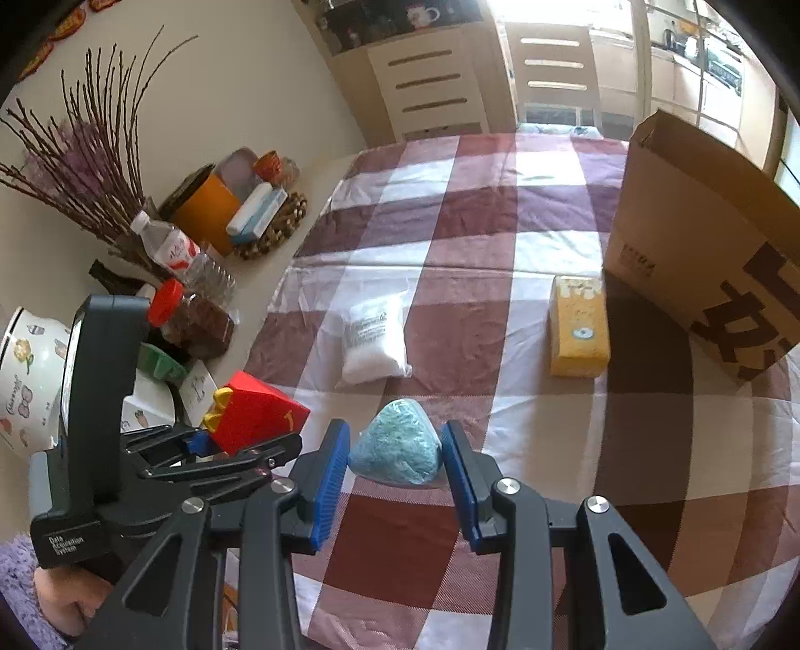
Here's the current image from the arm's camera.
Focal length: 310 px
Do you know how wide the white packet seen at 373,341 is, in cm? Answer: roughly 6.3 cm
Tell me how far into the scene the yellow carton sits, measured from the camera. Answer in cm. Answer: Depth: 22.2 cm.
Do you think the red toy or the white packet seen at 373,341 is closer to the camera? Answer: The closer one is the red toy.
